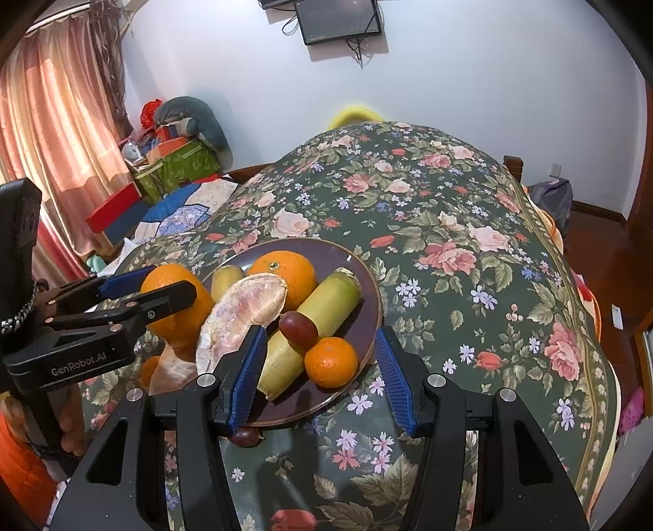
Operator: How wide does the hand have to open to take the small tangerine in cm? Return JSON.
Robot: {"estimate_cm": 3.4}
Operator: Nearer to camera: the small tangerine, or the plate? Return JSON.
Robot: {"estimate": "small tangerine"}
Operator: what depth is the big orange at
In cm, please. Return JSON.
Robot: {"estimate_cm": 15.8}
